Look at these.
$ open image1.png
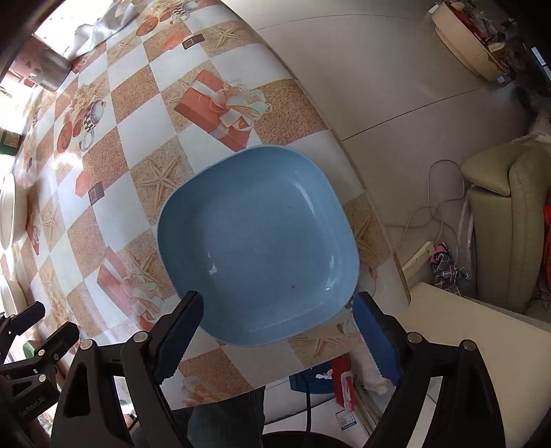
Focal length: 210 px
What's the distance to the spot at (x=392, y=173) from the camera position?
746 mm
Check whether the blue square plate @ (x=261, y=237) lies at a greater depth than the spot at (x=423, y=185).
no
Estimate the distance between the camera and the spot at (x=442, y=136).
737 mm
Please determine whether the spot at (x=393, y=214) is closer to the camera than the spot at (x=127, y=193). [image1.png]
no
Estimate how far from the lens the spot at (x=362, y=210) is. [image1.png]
174 mm
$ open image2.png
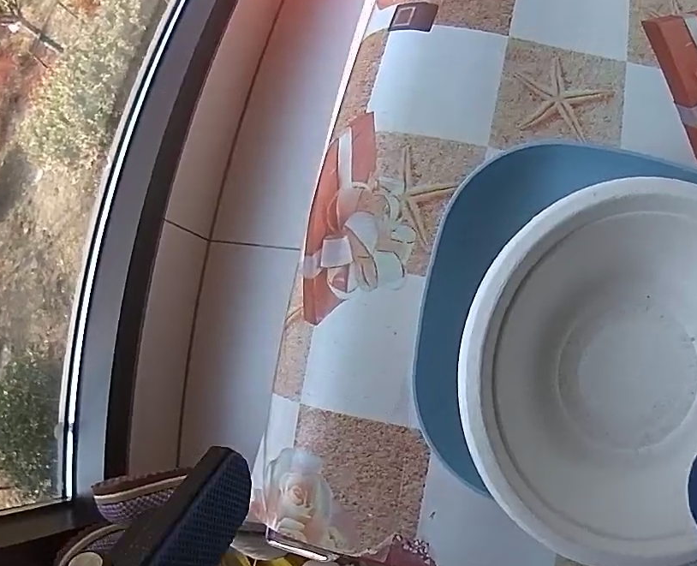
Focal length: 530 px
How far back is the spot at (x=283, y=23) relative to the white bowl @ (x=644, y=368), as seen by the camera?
751 mm
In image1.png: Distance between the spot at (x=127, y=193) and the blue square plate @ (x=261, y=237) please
142 mm
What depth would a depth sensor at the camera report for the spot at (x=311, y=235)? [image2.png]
253 mm
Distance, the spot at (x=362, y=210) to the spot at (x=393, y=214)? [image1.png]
718 mm
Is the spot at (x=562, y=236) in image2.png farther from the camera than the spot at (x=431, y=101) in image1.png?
no
